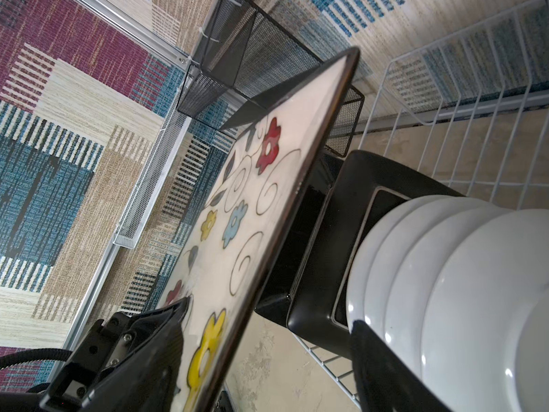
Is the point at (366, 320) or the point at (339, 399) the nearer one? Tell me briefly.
The point at (366, 320), it seems.
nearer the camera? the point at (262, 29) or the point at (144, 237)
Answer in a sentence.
The point at (262, 29) is closest.
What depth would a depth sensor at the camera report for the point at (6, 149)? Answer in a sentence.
The camera is 51.9 cm from the point at (6, 149).
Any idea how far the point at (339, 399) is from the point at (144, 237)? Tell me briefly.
Looks like 62.3 cm.
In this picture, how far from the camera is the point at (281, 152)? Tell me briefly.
15.2 cm, roughly.
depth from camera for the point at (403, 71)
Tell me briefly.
Estimated at 40.3 cm.
